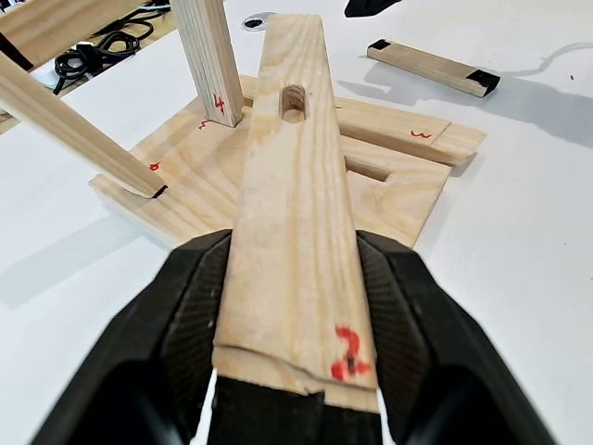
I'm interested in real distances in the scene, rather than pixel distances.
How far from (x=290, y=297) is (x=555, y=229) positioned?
7.68 inches

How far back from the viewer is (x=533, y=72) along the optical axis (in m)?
0.27

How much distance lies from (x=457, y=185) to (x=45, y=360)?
29.7cm

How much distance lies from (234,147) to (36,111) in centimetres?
11.6

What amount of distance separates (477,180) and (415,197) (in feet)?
0.23

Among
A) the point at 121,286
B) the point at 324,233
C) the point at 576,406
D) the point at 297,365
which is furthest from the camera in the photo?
the point at 121,286

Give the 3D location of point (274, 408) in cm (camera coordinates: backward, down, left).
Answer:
(-6.0, 3.8, 0.4)

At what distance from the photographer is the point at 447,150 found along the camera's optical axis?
199 millimetres

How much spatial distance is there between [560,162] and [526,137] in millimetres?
32

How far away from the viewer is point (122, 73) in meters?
0.39

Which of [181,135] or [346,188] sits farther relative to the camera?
[181,135]

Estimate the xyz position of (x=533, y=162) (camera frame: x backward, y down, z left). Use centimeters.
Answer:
(-20.8, -4.9, -17.7)

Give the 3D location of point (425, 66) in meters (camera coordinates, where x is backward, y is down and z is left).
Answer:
(-0.284, -0.164, -0.132)

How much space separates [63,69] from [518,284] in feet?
1.85

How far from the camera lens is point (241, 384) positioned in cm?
6.3

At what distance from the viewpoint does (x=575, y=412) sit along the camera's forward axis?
0.12 m

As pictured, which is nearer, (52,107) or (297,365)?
(297,365)

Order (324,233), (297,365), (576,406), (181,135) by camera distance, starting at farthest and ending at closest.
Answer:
(181,135)
(576,406)
(324,233)
(297,365)

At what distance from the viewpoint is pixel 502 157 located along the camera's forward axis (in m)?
0.21

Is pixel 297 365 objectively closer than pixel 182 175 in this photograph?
Yes

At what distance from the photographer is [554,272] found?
0.531 feet

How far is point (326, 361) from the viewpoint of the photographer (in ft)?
0.21

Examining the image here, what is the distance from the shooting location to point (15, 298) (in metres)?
0.20
